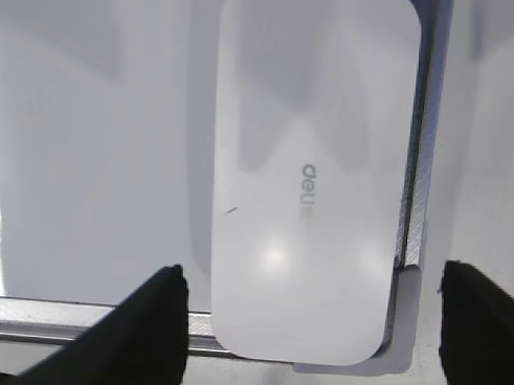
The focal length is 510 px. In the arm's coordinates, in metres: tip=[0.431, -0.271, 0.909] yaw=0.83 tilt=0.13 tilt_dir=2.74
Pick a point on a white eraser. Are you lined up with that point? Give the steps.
White eraser: at (311, 165)
Going straight down, the gripper lands at: (315, 225)
Gap right in the image: about -0.001 m
Gap up in the image: about 0.019 m
Image right, in the arm's axes = (cos(yaw), sin(yaw)) = (cos(0.83), sin(0.83)) = (0.675, 0.738)
Image up, in the arm's axes = (-sin(yaw), cos(yaw)) = (-0.738, 0.675)
Move = gap right * image right + gap up * image up = -0.001 * (0.675, 0.738) + 0.019 * (-0.738, 0.675) = (-0.015, 0.012) m
Goal = tip + move = (0.431, -0.271) + (-0.015, 0.012) = (0.416, -0.259) m
Distance to move = sqrt((-0.015)^2 + 0.012^2) = 0.019 m
Lined up (within 0.02 m)? 0.019 < 0.02, so yes
